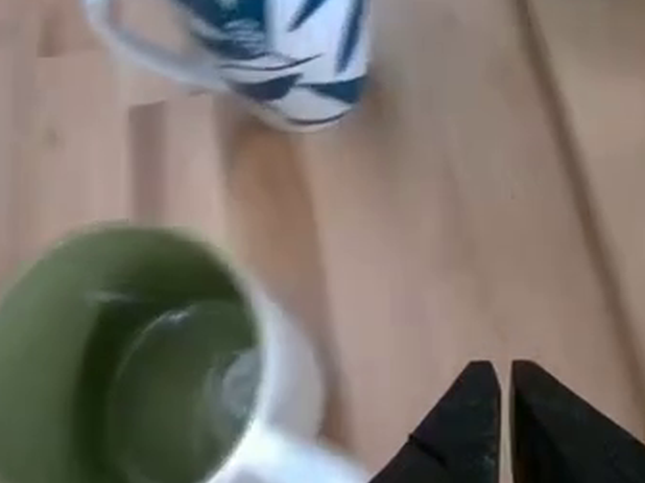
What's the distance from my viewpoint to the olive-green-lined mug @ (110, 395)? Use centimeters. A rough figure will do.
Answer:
About 28 centimeters
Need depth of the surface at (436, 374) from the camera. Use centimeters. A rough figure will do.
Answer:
About 27 centimeters
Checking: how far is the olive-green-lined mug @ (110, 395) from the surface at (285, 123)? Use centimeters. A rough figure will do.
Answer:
About 15 centimeters
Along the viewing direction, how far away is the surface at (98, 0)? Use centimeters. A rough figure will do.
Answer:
About 25 centimeters
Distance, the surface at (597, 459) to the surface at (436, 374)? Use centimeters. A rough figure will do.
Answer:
About 21 centimeters
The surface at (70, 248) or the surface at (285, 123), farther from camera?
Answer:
The surface at (285, 123)
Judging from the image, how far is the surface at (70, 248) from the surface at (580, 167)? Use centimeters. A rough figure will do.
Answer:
About 19 centimeters
